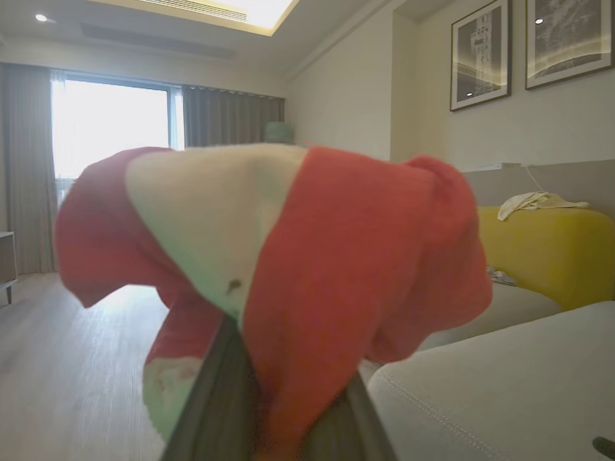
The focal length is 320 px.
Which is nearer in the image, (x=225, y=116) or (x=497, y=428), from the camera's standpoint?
(x=497, y=428)

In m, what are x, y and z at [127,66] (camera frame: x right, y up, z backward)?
(-1.824, 1.672, -2.993)

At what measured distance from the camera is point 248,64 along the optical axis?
141.86 inches

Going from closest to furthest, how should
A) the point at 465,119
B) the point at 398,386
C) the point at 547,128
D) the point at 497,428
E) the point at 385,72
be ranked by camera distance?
the point at 497,428
the point at 398,386
the point at 547,128
the point at 465,119
the point at 385,72

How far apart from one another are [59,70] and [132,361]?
9.820 ft

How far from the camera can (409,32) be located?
249.3 cm

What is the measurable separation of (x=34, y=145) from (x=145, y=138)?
3.216 ft

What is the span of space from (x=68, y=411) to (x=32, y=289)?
180.2cm

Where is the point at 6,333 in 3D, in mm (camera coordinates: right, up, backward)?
(-1524, -529, -1460)

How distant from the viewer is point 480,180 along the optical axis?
1.722 metres

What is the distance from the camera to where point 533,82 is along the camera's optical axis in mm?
1744

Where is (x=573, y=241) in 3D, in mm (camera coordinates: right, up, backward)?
(960, -38, -1169)

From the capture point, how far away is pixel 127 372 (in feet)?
3.945

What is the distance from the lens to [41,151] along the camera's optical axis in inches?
103.81

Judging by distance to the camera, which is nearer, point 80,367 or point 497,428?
point 497,428

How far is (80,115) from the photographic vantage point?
2.935 meters

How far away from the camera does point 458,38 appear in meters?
2.200

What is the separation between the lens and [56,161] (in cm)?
273.0

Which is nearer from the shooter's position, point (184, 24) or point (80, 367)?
point (80, 367)

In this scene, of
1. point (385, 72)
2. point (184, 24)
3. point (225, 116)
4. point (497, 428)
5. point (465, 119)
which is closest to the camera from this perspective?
point (497, 428)

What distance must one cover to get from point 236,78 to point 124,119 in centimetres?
133.1

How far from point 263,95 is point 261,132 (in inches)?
18.18

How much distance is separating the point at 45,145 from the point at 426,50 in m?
3.392
